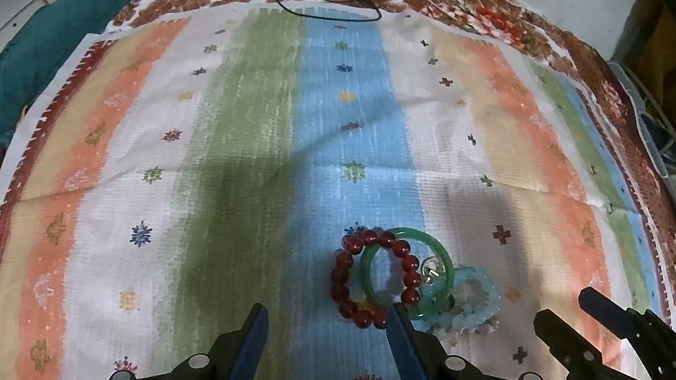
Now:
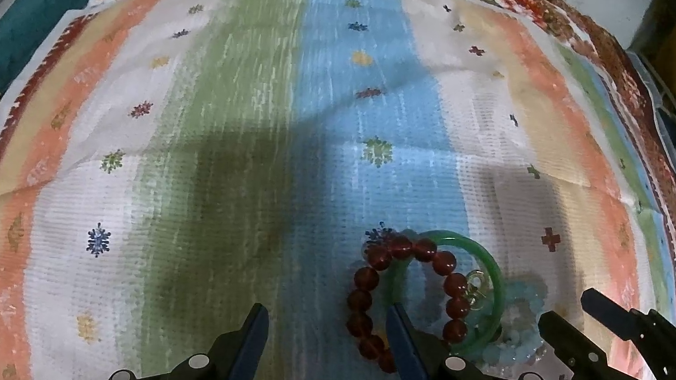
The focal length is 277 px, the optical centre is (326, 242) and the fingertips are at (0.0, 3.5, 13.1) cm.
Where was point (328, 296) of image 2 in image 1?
[318, 272]
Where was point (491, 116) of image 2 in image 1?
[450, 139]
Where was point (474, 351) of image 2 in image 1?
[430, 316]
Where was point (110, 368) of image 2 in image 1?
[144, 333]
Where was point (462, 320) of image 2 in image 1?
[415, 289]
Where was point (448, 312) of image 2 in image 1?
[405, 284]
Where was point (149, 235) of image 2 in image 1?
[185, 230]
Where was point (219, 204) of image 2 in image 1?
[239, 209]
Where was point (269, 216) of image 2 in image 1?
[275, 217]
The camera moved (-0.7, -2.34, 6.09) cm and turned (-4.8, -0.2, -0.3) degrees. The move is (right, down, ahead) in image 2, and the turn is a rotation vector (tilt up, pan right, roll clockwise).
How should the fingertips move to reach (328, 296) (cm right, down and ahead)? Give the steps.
Match in image 1: (318, 272)
Lens distortion: small
With the camera's turn undone = (318, 272) rotated by (4.8, 0.2, 0.3) degrees = (319, 249)
Parallax in y = 249 - 296 = -47 px
Pixels from centre = 249 - 242 = 7 px
Depth = (focal length · move down - pixels from centre · move ahead) / parallax = (277 · (-2.34) - 7 · 6.09) / (-47) = (-648.18 - 42.63) / (-47) = -690.81 / (-47) = 14.7 cm
Right of the camera = (x - centre x) · depth / focal length = (328 - 326) · 14.7 / 277 = 0.1 cm
Down from the camera = (y - centre y) · depth / focal length = (296 - 242) · 14.7 / 277 = 2.9 cm
Offset = (right, down, depth) - fingertips = (0.1, 2.9, 14.7) - (0.0, 3.5, 13.1) = (0.1, -0.6, 1.6) cm
Between the fingers? no
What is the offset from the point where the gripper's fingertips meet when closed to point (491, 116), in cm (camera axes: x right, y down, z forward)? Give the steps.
Match in image 1: (450, 139)
Lens distortion: too large to triangulate
Estimated depth ≈ 19.0 cm
Right of the camera ≈ 14.3 cm
Down from the camera ≈ -10.9 cm
Offset = (right, down, depth) - fingertips = (14.3, -10.9, 19.0) - (0.0, 3.5, 13.1) = (14.3, -14.4, 5.9) cm
Between the fingers? no
